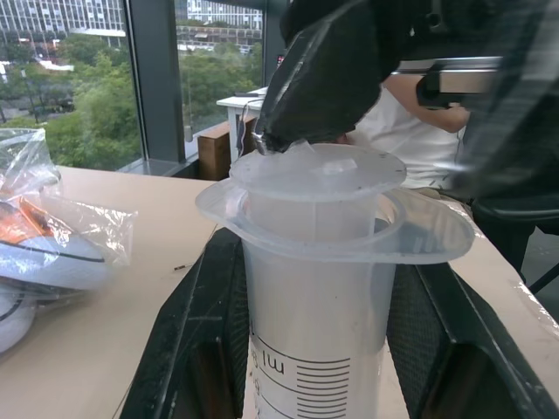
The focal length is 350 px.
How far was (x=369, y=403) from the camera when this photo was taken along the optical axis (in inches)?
3.56

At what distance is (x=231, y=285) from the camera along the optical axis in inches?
2.80

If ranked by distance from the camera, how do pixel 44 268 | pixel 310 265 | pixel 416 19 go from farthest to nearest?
pixel 44 268
pixel 416 19
pixel 310 265

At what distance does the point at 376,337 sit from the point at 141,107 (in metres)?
1.118

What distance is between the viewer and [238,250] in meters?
0.082

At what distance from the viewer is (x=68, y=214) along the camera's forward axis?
0.306 metres

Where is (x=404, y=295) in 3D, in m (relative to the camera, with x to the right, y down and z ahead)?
(0.028, 0.019, 0.078)

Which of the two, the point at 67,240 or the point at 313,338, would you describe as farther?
the point at 67,240

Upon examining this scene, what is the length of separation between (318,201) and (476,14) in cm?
7.7

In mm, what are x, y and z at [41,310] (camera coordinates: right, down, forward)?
(-207, 88, 302)

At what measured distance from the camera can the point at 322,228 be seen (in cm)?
7.3

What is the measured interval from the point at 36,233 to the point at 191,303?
1.019 ft

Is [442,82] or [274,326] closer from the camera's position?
[274,326]

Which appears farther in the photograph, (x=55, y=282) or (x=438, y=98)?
(x=55, y=282)

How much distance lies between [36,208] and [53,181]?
0.359 feet

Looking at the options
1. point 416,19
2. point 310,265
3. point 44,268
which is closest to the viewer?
point 310,265

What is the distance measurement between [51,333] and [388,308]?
31.6 cm

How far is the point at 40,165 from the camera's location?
41.0 cm

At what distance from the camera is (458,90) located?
0.109 m

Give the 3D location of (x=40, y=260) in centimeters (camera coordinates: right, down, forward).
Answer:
(-19.9, 4.3, 29.0)

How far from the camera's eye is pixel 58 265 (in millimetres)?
293

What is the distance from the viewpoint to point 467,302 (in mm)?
64

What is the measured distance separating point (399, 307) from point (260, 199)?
0.041 meters
